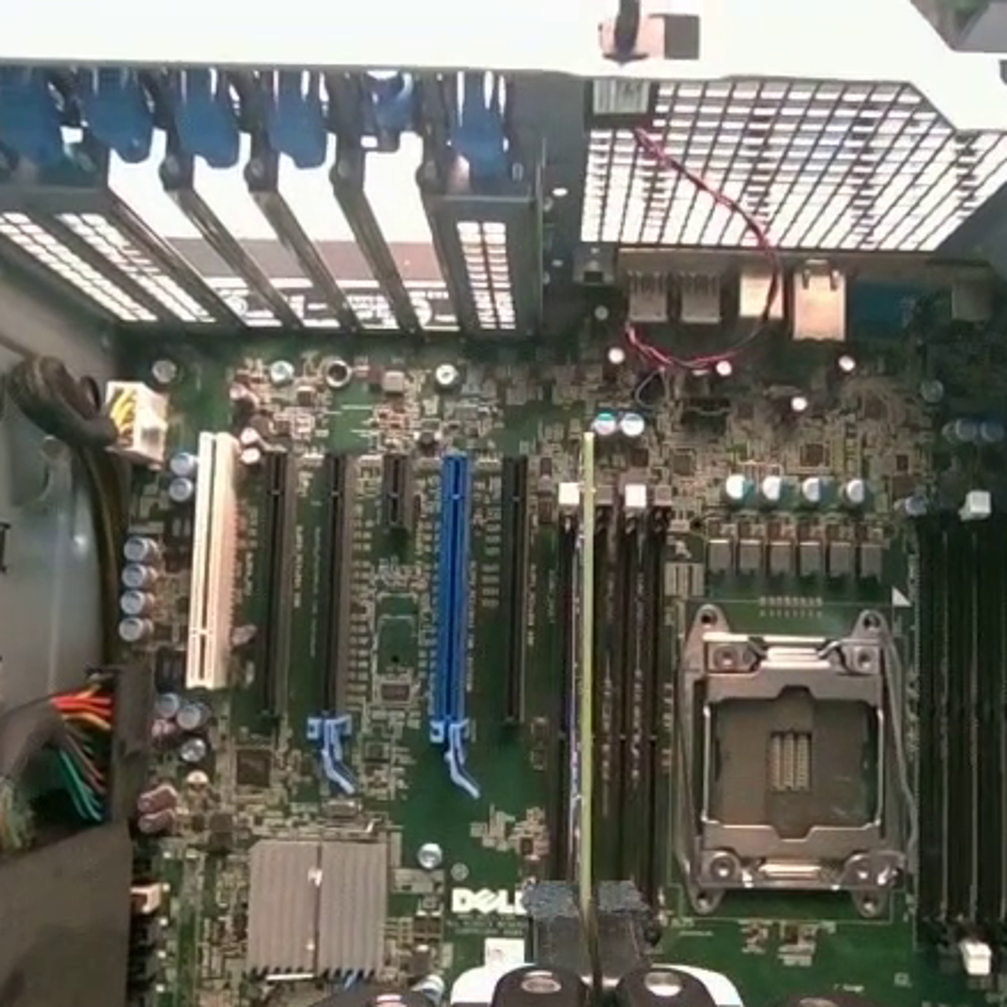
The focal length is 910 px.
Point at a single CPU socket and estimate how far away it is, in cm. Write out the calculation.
Location: (782, 757)
Endpoints: (791, 887), (795, 636)
Size in the image = √((795 - 791)² + (887 - 636)²) = 251 px
Actual size ≈ 8.3 cm
Depth = focal length × actual size / size in the image = 910 × 8.3 / 251 = 30.1 cm
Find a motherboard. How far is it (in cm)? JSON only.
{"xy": [382, 412], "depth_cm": 31.9}
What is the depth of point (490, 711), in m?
0.310
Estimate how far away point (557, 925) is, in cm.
12.3
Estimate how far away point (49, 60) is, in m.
0.172
